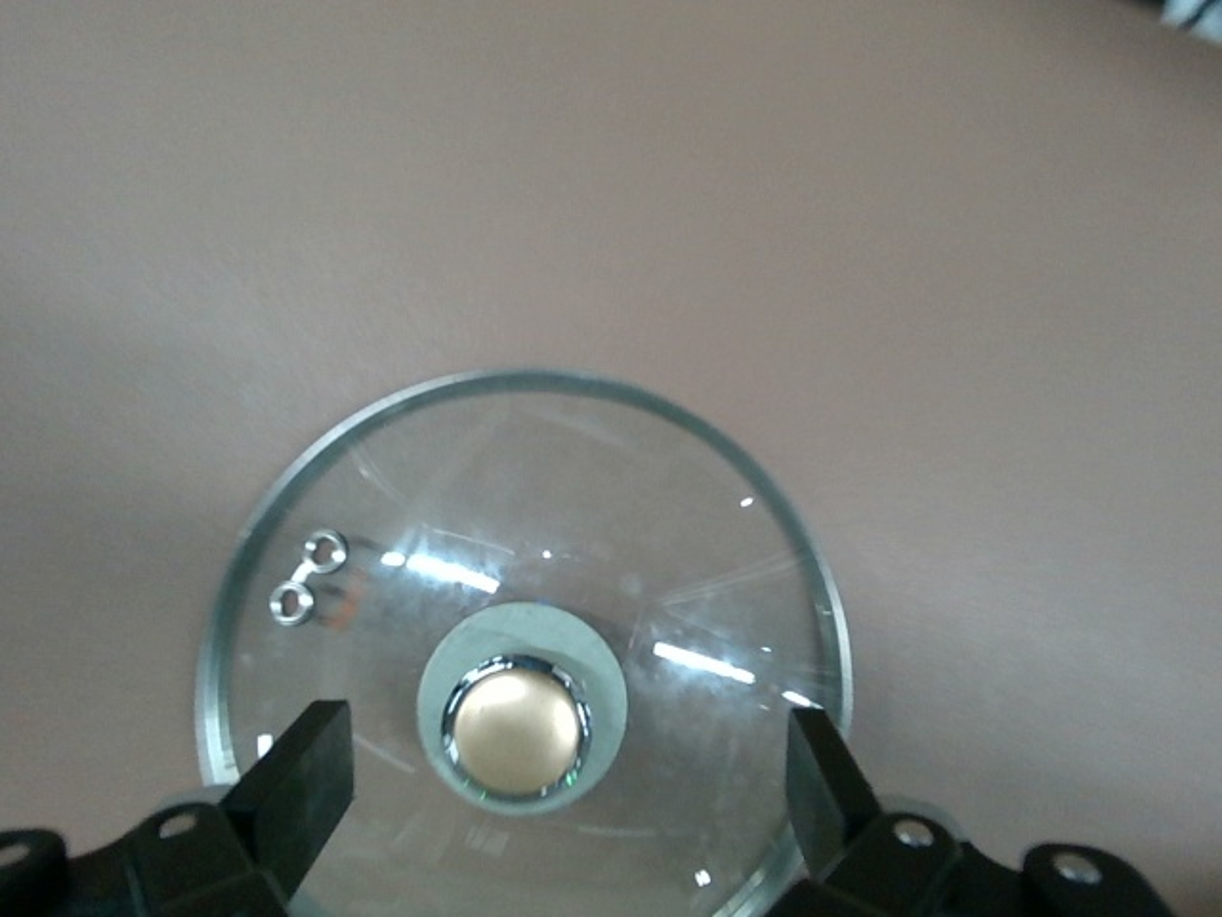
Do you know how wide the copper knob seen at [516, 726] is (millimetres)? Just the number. 38
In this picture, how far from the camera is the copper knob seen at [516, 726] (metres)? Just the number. 0.215
